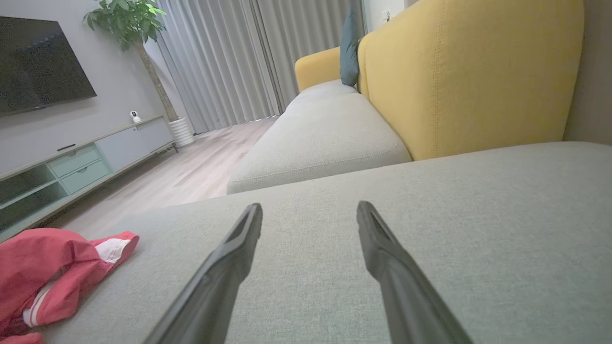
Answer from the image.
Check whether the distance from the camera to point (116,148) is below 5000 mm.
Yes.

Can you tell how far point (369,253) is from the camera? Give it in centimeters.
Roughly 8.7 cm.

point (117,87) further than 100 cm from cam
Yes.

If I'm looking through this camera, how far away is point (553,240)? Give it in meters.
Roughly 0.219 m.

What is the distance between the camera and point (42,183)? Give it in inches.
Roughly 67.2 in.

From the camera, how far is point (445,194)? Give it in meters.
Roughly 0.322 m.

